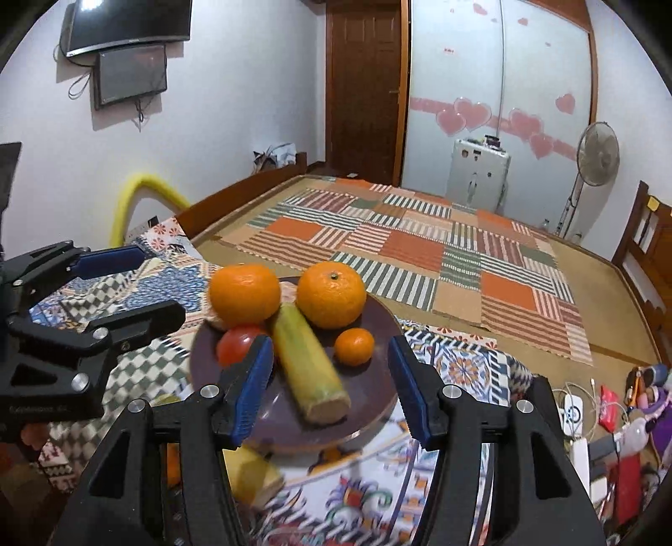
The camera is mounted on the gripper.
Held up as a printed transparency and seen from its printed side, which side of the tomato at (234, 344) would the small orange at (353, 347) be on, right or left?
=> Right
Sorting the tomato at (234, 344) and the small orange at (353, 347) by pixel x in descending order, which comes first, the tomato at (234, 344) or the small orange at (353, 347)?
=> The small orange
